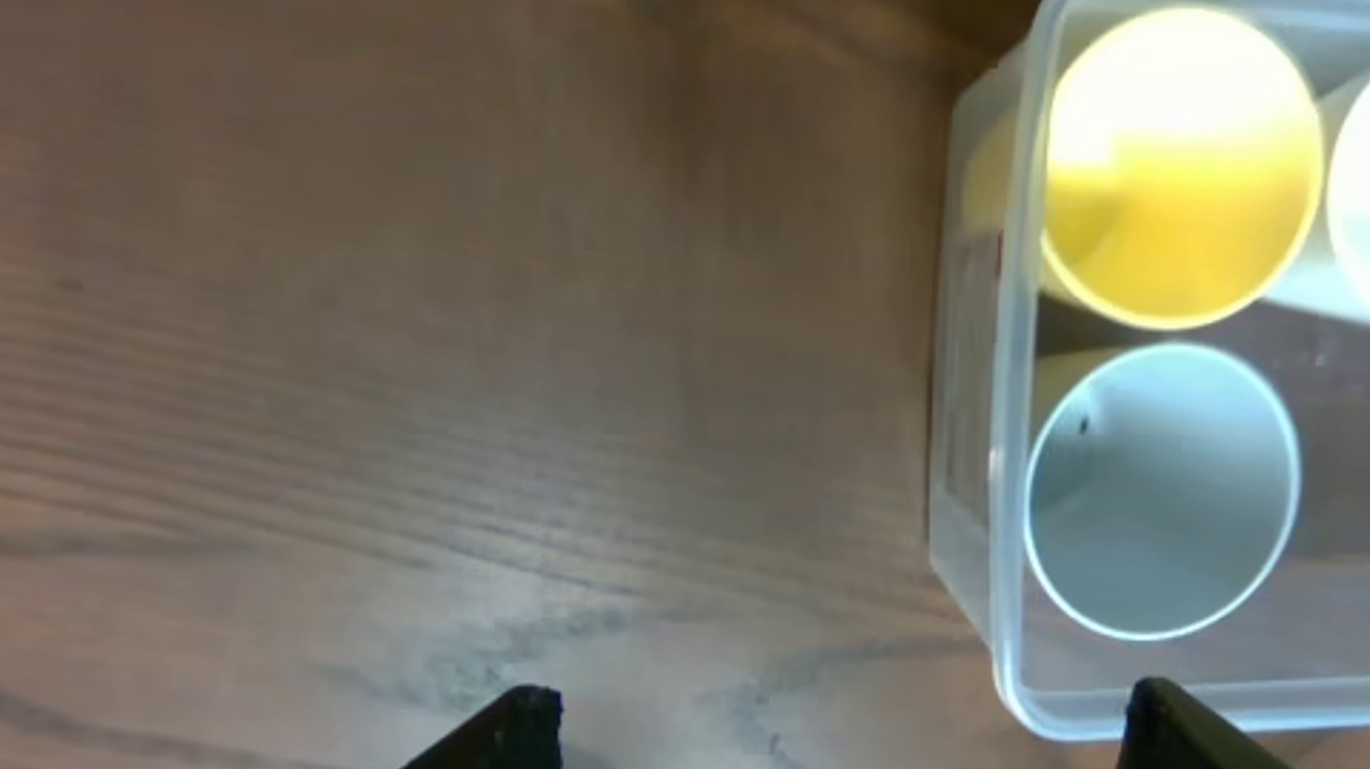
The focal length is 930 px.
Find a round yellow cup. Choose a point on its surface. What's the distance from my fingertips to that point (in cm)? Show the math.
Where the fingertips would meet: pixel (815, 731), depth ≈ 9.5 cm
Round yellow cup: pixel (1188, 130), depth ≈ 27.9 cm
Ahead = object depth − fingertip depth = 27.9 − 9.5 = 18.4 cm
Right of the fingertips ≈ 11.0 cm
Down from the fingertips ≈ -11.6 cm
Distance = √(ahead² + right² + down²) = √(18.4² + 11.0² + (-11.6)²) = 24.4 cm
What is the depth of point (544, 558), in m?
0.30
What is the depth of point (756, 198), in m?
0.29
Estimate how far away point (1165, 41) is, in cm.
23.8
